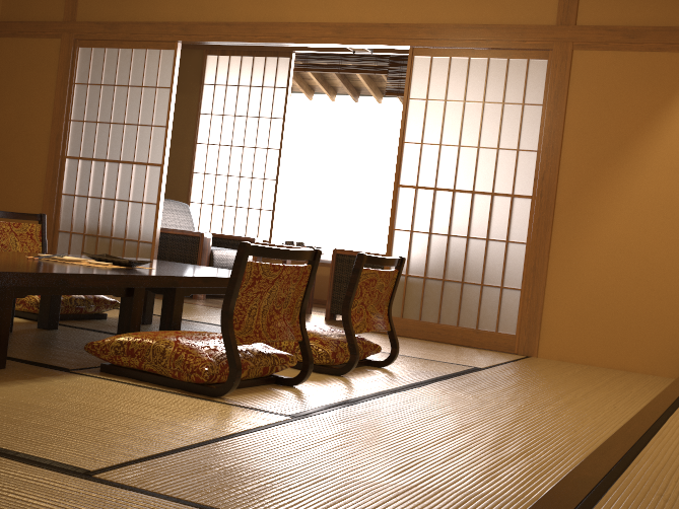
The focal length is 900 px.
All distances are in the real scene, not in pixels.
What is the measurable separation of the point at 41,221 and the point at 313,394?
2.70m

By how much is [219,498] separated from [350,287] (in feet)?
6.51

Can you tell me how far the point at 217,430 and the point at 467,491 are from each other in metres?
0.79

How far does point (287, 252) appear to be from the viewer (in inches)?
129

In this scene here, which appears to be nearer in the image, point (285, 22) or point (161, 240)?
point (285, 22)

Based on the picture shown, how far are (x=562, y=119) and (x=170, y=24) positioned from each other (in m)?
3.12

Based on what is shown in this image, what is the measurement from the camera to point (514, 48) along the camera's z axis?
5688mm

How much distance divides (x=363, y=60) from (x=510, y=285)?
2.53 m

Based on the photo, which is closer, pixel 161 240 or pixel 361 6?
pixel 361 6

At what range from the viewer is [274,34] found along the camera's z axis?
6.48 meters

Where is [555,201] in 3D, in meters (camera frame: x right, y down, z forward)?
(1.35, -0.33, 5.54)

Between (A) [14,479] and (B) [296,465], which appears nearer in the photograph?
(A) [14,479]

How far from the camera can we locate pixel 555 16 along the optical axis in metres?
5.58

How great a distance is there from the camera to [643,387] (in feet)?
15.1

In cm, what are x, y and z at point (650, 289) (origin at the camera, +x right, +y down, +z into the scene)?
(186, 21, 526)

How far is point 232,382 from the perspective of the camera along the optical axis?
3.09 metres

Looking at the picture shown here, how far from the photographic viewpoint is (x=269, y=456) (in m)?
2.39

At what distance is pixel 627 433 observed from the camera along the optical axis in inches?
108

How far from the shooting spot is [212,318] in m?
5.80

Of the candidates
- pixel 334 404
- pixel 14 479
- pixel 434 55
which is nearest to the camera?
pixel 14 479

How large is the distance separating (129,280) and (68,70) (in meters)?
4.20

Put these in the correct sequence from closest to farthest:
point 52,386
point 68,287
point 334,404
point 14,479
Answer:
point 14,479
point 52,386
point 334,404
point 68,287

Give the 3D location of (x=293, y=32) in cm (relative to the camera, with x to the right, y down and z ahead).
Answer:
(-32, -157, 641)
